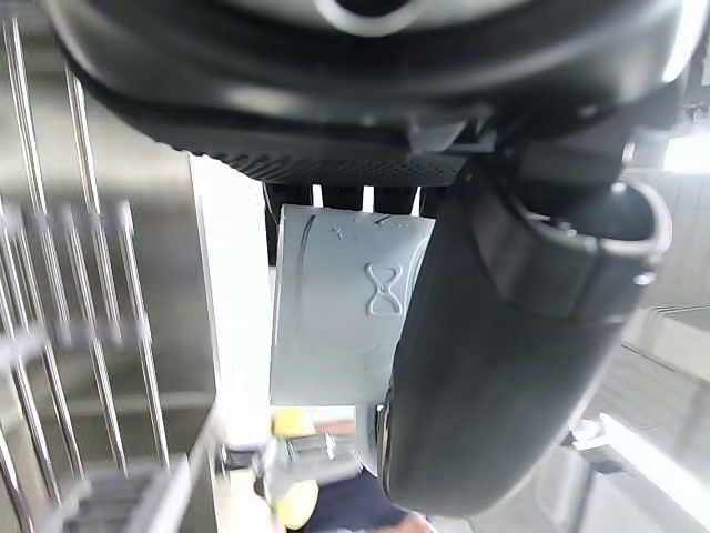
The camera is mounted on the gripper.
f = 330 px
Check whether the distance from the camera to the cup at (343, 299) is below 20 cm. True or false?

true

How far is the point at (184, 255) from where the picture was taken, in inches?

The depth is 13.3 in.

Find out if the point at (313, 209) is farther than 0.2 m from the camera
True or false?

false

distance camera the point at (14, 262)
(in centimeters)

Roughly 18.7 cm.

